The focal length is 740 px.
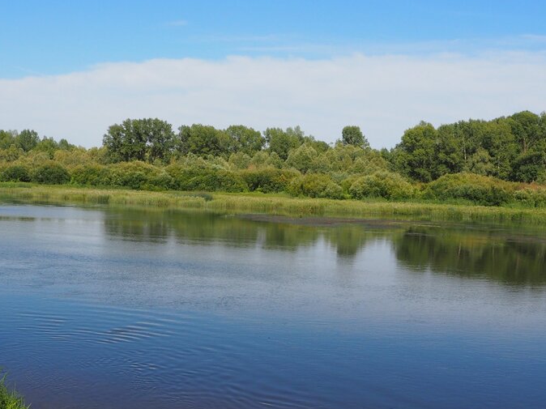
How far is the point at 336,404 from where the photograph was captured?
47.3ft

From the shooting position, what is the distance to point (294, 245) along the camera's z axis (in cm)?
4432

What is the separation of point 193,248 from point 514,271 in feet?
52.9

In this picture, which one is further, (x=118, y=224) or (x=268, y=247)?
(x=118, y=224)

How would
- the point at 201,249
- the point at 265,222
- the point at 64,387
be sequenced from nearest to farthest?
1. the point at 64,387
2. the point at 201,249
3. the point at 265,222

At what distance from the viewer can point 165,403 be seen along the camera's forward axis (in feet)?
45.2

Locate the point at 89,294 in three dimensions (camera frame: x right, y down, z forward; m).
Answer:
(-6.03, 2.96, 24.06)

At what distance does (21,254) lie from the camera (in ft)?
109

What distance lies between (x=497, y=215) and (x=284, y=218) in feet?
78.9

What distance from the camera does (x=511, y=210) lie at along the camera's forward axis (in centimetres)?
8109

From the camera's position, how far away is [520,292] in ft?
99.2

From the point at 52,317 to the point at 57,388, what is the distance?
20.7 feet

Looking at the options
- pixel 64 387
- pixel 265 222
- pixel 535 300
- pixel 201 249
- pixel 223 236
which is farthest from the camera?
pixel 265 222

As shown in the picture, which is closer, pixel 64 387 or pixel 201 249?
pixel 64 387

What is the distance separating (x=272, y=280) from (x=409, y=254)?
14683mm

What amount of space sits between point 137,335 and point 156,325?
1222mm

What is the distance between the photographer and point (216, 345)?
18.3 meters

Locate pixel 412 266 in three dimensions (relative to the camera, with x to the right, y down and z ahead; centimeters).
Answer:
(677, 306, 3657)

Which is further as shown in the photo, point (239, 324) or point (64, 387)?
point (239, 324)

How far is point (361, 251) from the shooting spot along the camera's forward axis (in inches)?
1696

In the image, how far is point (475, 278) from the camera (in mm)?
33328

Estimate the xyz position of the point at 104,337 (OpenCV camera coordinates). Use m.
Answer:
(-4.26, 3.35, 18.46)

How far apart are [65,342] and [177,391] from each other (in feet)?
14.7
